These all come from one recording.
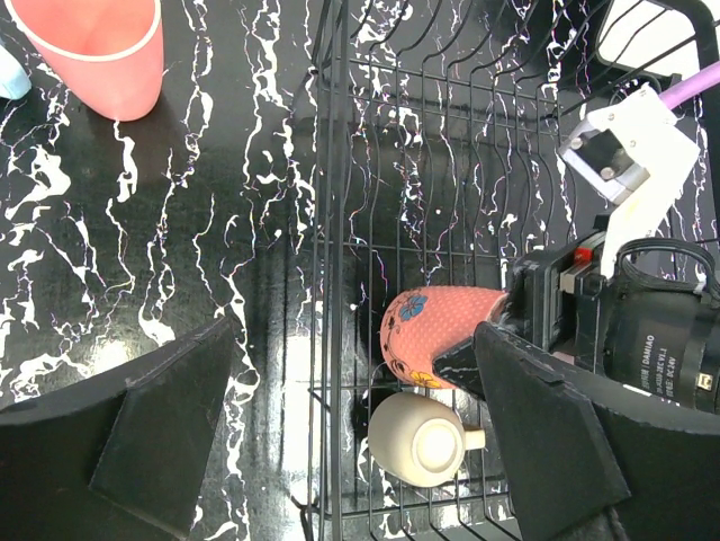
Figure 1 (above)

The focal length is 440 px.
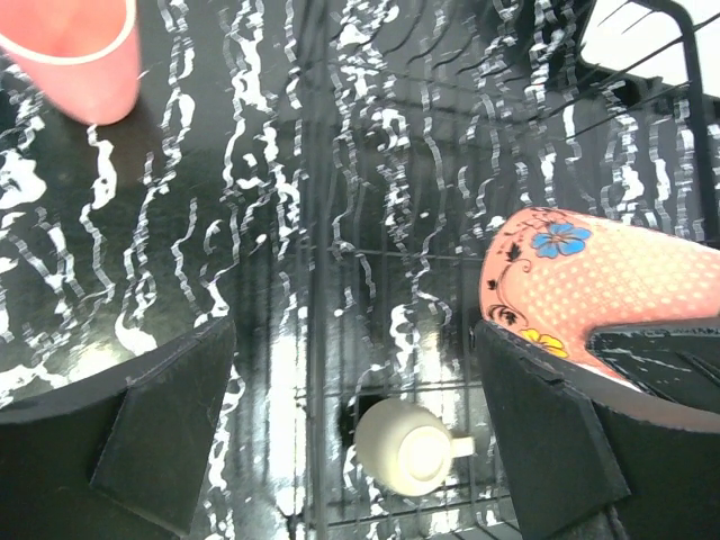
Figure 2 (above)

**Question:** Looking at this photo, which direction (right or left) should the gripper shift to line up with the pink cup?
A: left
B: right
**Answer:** A

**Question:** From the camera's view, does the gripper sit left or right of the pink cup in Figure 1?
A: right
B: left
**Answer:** A

